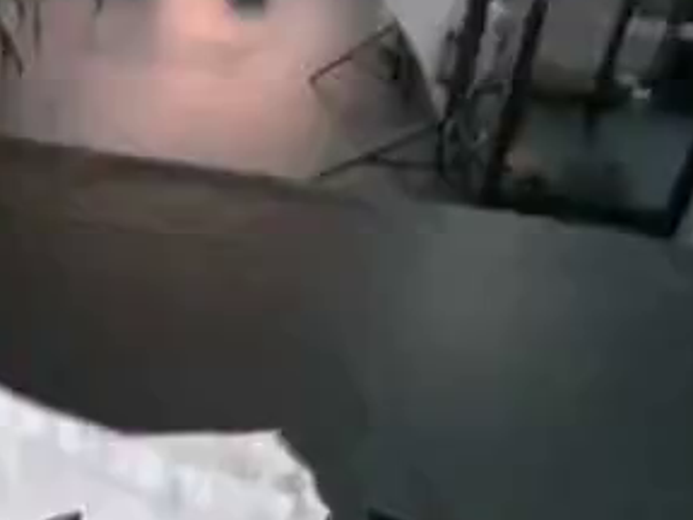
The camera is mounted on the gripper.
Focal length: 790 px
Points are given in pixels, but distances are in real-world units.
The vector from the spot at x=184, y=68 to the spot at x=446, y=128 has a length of 1.52 m.
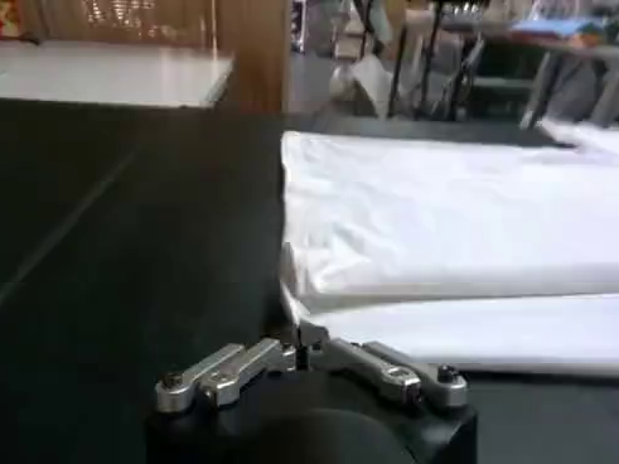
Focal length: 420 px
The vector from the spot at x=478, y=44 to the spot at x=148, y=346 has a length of 2.26 m.
